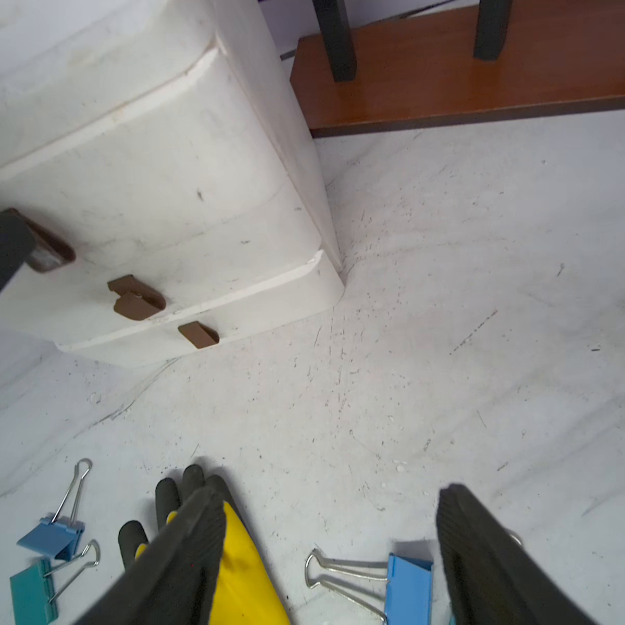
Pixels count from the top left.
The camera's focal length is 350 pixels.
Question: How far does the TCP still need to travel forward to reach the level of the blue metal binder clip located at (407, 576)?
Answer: 7.9 centimeters along the approach axis.

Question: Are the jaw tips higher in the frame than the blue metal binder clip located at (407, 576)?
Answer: Yes.

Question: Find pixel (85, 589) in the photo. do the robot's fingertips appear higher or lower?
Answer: In the photo, the robot's fingertips appear higher than pixel (85, 589).

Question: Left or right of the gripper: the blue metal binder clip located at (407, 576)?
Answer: Right, I think.

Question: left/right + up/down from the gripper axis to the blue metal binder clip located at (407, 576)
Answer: Move 5.6 centimeters right and 18.1 centimeters down.

